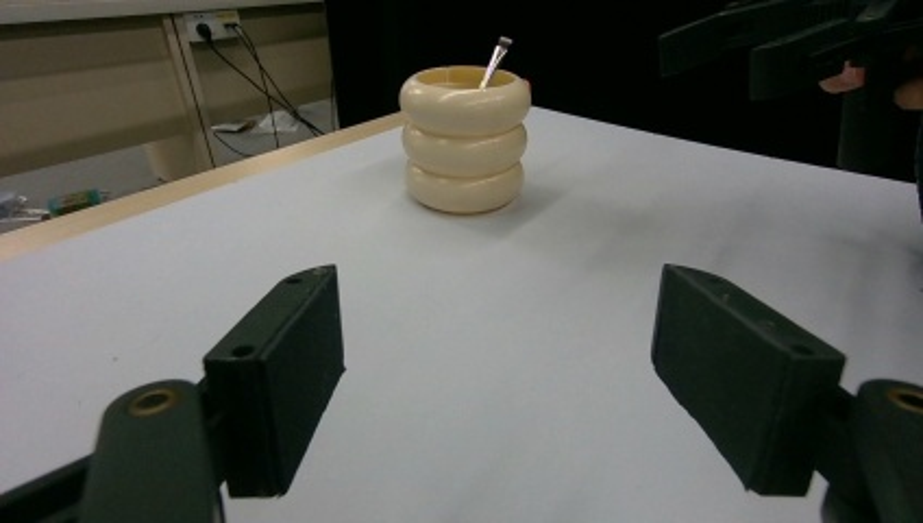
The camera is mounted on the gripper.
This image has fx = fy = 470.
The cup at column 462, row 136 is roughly 10 cm across.
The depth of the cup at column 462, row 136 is 35 cm.
